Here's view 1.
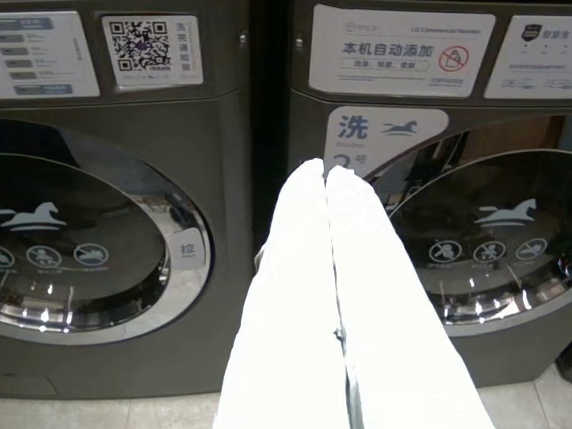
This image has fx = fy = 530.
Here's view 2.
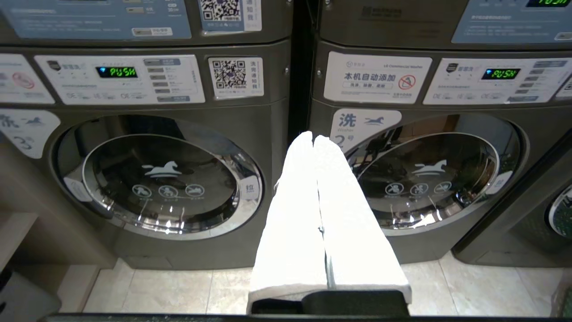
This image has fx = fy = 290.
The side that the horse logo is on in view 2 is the right.
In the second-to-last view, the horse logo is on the right.
